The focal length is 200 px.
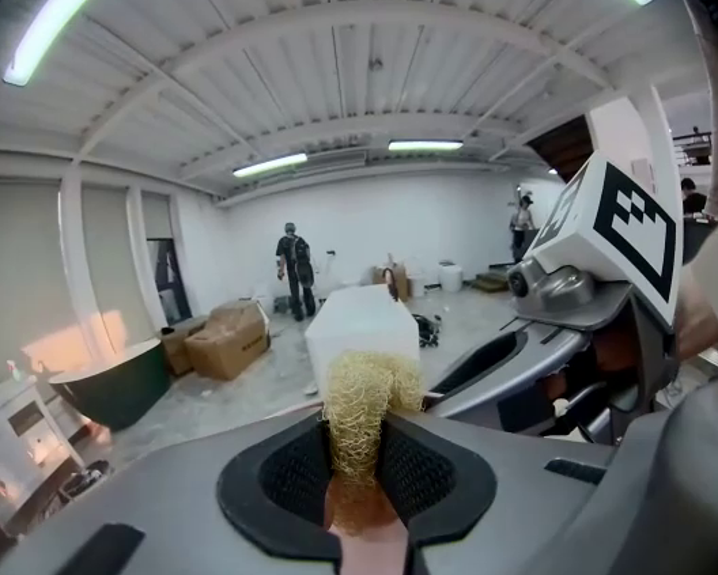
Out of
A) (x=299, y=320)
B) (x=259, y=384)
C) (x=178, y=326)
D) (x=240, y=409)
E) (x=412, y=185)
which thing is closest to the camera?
(x=240, y=409)

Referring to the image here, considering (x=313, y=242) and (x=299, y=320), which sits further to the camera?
(x=313, y=242)

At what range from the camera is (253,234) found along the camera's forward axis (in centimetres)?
412.9

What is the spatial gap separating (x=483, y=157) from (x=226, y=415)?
596.9cm

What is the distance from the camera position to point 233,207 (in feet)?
13.13

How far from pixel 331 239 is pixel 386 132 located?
7.369 feet

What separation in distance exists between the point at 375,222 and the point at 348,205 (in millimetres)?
648

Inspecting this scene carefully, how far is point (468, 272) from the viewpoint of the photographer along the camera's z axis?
4.47 m

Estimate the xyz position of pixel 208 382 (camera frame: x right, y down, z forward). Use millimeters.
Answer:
(-1582, 980, 1727)

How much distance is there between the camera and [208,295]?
3233 mm

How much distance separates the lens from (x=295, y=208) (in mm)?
4082

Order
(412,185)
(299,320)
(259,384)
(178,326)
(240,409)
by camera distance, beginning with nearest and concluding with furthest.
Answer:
(240,409), (259,384), (178,326), (299,320), (412,185)

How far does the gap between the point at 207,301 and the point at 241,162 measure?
8.207ft

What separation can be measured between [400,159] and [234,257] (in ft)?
13.70

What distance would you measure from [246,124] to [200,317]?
8.774ft

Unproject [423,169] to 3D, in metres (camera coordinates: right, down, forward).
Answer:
(1.283, -2.364, 3.778)

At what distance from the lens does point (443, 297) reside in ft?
12.52

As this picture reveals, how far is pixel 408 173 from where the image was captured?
13.188 ft

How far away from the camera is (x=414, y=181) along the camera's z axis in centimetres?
405.6

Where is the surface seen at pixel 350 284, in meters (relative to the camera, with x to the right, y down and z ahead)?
(-0.187, -0.061, 4.411)

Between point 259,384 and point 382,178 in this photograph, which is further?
point 382,178

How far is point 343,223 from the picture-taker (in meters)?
4.19

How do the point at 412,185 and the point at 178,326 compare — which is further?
the point at 412,185
